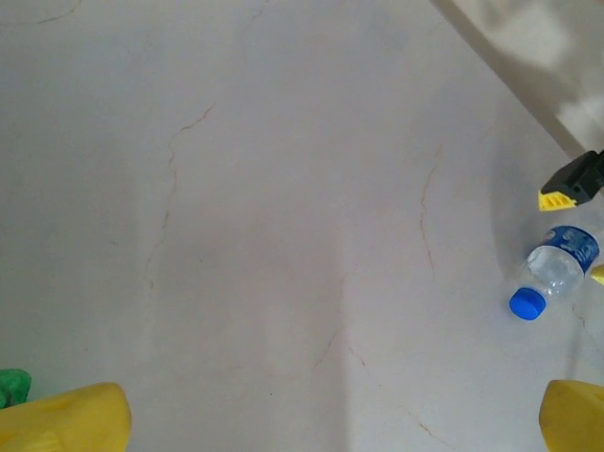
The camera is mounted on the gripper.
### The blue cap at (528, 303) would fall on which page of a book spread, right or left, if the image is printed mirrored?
left

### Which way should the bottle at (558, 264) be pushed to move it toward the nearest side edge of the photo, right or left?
right

